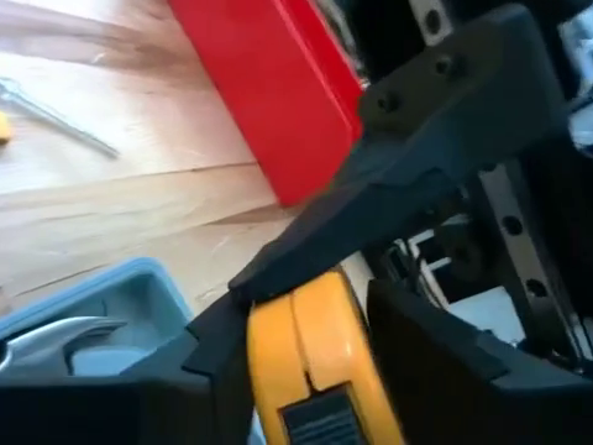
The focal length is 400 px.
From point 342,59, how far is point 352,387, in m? 0.403
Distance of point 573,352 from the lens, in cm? 11.4
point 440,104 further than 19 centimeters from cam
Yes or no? no
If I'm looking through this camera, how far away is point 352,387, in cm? 6.7
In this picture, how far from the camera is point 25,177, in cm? 21.4
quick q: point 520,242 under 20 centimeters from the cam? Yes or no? yes
